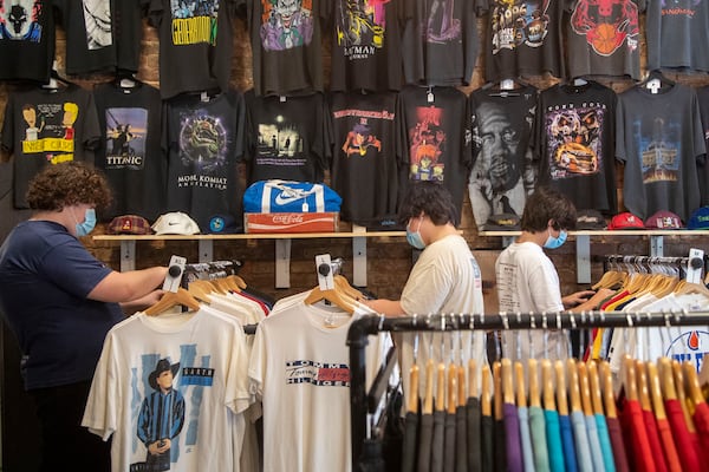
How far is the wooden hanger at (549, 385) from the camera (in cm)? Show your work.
Endpoints: (546, 359), (549, 410)
Real span ≈ 11.8 cm
Span in the image = √((549 - 546)² + (410 - 359)²) = 51 px
Focal length ≈ 610 px
Distance from the camera = focal length × real span / span in the image = 610 × 11.8 / 51 = 141.1 cm
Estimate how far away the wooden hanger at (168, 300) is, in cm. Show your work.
Endpoints: (144, 310), (200, 302)
Real span ≈ 20.3 cm
Span in the image = √((200 - 144)² + (310 - 302)²) = 57 px
Distance from the camera = focal length × real span / span in the image = 610 × 20.3 / 57 = 217.2 cm
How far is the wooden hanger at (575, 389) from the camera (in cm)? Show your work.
Endpoints: (570, 358), (576, 411)
Real span ≈ 12.4 cm
Span in the image = √((576 - 570)² + (411 - 358)²) = 53 px
Distance from the camera = focal length × real span / span in the image = 610 × 12.4 / 53 = 142.7 cm
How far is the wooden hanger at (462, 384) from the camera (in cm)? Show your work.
Endpoints: (462, 366), (462, 406)
Real span ≈ 9.8 cm
Span in the image = 406 - 366 = 40 px
Distance from the camera = focal length × real span / span in the image = 610 × 9.8 / 40 = 149.4 cm
